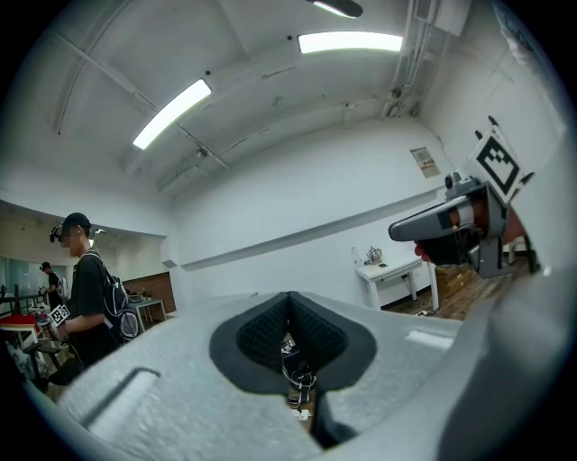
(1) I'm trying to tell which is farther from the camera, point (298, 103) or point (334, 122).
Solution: Point (334, 122).
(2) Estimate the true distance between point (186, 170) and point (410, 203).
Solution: About 3.93 m, straight-line.
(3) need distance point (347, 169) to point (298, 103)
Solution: Around 1.30 m.
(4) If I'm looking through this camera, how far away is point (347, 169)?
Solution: 1.88 m, roughly.
